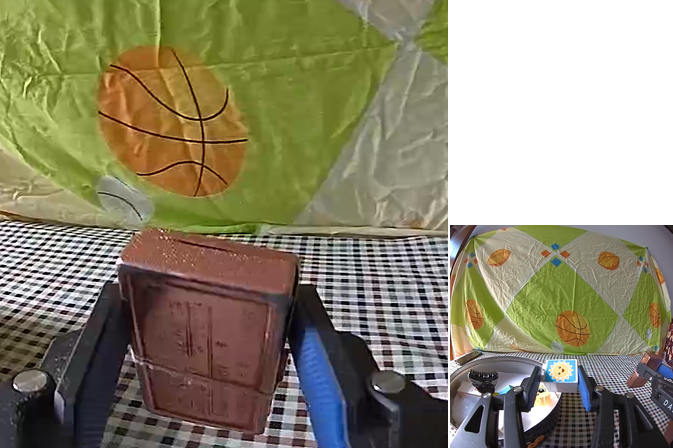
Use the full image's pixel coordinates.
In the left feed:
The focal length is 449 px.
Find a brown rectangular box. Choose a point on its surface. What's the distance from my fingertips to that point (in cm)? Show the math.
Where the fingertips would meet: at (209, 303), depth ≈ 12.9 cm
Brown rectangular box: at (208, 327), depth ≈ 10.8 cm
Ahead = object depth - fingertip depth = 10.8 - 12.9 = -2.1 cm
Right of the fingertips ≈ 0.0 cm
Down from the fingertips ≈ 0.0 cm
Distance = √(ahead² + right² + down²) = √((-2.1)² + 0.0² + 0.0²) = 2.1 cm
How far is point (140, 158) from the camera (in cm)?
46.6
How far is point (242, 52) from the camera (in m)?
0.42
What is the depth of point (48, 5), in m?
0.43
